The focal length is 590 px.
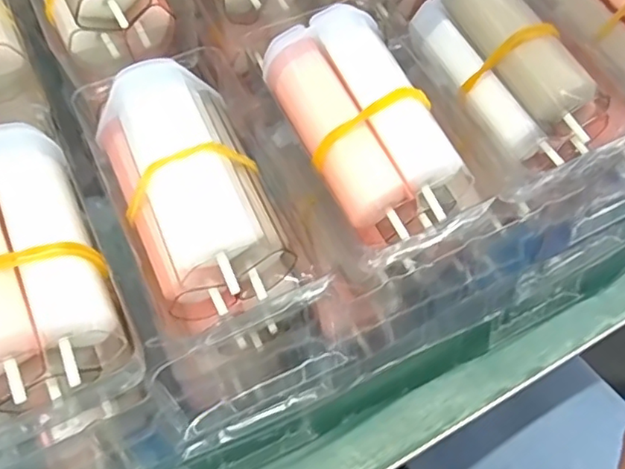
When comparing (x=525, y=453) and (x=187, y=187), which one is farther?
(x=525, y=453)

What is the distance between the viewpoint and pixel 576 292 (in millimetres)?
243

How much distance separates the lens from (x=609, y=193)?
0.662ft

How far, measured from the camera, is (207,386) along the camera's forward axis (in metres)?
0.176

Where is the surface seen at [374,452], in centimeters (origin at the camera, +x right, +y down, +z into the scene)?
(2.3, 8.0, 21.8)

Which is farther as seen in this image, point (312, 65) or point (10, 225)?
point (312, 65)

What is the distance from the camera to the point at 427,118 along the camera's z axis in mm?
160

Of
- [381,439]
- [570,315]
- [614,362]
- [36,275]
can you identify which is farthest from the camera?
[614,362]

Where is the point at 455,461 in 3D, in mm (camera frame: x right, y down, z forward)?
(100, 159, 413)

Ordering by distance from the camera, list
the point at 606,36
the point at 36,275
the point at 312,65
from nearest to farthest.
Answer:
1. the point at 36,275
2. the point at 312,65
3. the point at 606,36

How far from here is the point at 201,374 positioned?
175mm

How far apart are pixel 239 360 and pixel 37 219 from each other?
0.228 feet

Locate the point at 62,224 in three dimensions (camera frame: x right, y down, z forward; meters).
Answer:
(-0.064, -0.003, 0.155)

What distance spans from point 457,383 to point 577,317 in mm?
61

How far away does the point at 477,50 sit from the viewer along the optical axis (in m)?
0.185

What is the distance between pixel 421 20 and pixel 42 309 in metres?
0.143

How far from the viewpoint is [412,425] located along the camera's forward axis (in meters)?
0.223

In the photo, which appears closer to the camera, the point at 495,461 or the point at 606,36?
the point at 606,36

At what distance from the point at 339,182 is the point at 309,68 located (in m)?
0.034

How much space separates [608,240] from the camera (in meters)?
0.217

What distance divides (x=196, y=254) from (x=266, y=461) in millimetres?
104

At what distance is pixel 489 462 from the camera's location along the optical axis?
1.243 feet
